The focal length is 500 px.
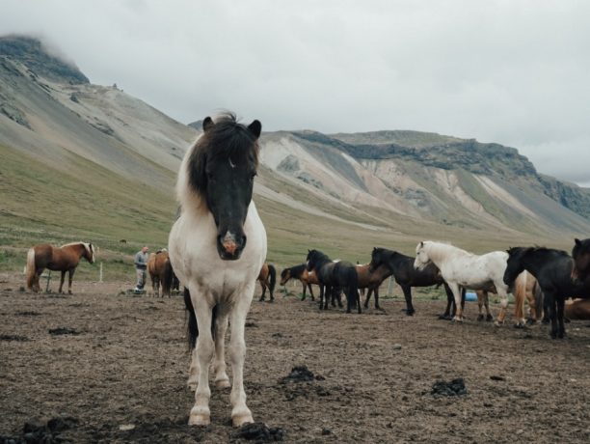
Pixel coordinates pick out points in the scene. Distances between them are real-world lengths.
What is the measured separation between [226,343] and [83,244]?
1175 cm

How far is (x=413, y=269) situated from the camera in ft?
58.9

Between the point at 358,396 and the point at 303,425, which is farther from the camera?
the point at 358,396

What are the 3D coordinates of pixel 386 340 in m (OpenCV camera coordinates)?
(2.02, 2.62, 11.11)

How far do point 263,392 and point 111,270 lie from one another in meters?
25.3

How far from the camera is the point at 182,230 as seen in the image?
18.3 feet

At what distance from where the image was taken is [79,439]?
455 cm

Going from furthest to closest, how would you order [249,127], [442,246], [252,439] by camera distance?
[442,246], [249,127], [252,439]

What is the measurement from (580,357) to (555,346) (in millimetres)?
1341

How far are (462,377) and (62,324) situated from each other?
868 cm

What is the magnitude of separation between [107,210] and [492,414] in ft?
234

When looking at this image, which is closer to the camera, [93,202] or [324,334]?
[324,334]

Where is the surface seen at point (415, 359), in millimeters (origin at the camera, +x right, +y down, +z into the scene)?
(2108, 2413, 8781)

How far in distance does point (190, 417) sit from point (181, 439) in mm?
532

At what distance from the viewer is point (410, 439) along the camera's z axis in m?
4.79

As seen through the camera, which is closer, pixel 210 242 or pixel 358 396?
pixel 210 242

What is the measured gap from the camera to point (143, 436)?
463 centimetres

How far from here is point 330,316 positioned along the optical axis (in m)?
16.2

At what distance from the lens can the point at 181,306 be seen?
16391 millimetres

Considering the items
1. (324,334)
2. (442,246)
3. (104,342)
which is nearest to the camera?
(104,342)

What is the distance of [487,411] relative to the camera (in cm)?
579

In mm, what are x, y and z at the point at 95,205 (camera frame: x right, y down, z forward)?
(-28792, -2440, 72312)

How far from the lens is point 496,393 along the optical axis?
21.7 feet
